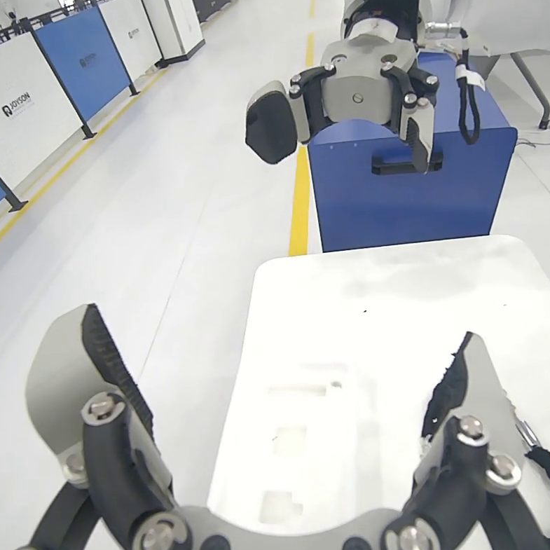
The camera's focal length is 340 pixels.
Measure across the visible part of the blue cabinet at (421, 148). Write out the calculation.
Real size ≈ 40.7 cm
Opposite edges: (309, 160), (517, 138)
Apparent size = √((517 − 309)² + (160 − 138)²) = 209 px
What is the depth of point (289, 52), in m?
4.249
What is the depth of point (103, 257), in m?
2.071
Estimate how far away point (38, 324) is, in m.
1.771
